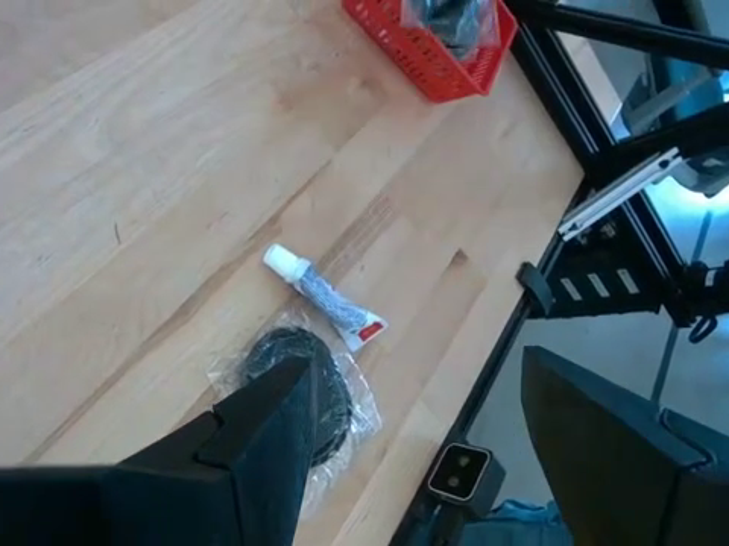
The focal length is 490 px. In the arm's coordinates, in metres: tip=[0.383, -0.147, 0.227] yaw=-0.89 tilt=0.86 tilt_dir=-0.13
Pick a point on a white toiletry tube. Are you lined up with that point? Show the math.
White toiletry tube: at (359, 325)
Spot straight below the gripper: (134, 371)
Offset right in the picture: about 0.139 m
Offset up in the picture: about 0.033 m
Picture right, in the arm's axes = (cos(yaw), sin(yaw)) = (cos(-0.89), sin(-0.89)) = (0.629, -0.777)
Picture up, in the arm's axes = (-sin(yaw), cos(yaw)) = (0.777, 0.629)
Move = offset right * picture right + offset up * picture up = 0.139 * (0.629, -0.777) + 0.033 * (0.777, 0.629) = (0.113, -0.087) m
Goal = tip + move = (0.383, -0.147) + (0.113, -0.087) = (0.496, -0.234) m
Length of the move = sqrt(0.113^2 + (-0.087)^2) = 0.143 m
Lined up (within 0.02 m)? 0.143 >= 0.02, so no
